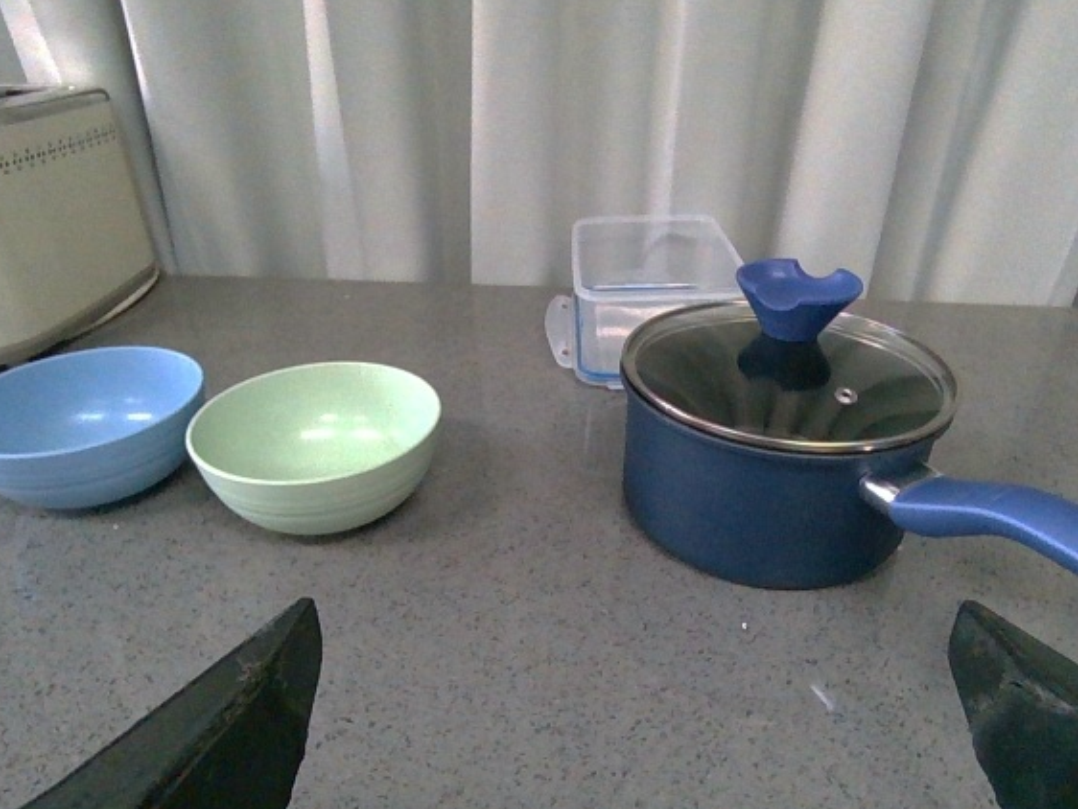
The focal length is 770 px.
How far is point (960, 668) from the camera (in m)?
0.099
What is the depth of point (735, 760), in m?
0.299
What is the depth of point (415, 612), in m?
0.369
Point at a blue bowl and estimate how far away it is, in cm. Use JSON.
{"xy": [73, 430], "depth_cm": 48.1}
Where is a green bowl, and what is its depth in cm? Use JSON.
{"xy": [313, 449], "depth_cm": 47.2}
